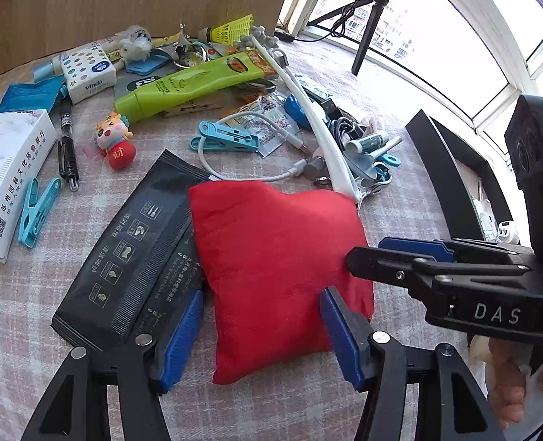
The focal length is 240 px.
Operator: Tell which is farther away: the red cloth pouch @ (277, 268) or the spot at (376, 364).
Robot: The red cloth pouch @ (277, 268), by depth.
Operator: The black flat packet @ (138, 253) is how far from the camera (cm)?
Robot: Roughly 11.8 centimeters.
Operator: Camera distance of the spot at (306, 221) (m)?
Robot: That's 0.125 meters.
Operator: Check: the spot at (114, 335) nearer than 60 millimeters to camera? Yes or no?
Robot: No
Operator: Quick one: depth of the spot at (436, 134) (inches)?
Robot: That's 10.7 inches.
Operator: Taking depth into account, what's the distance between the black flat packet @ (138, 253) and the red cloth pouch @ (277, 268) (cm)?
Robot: It's about 7.8 centimeters.
